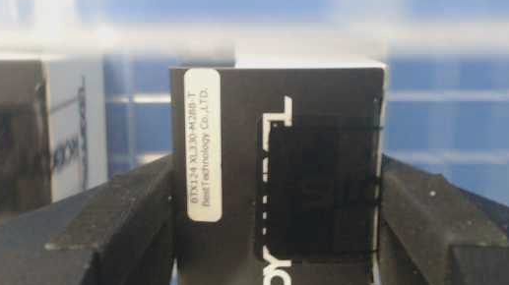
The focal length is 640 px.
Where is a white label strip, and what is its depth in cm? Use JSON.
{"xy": [203, 143], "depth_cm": 13.9}
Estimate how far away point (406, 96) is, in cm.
22.4
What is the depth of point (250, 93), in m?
0.135
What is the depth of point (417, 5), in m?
0.216
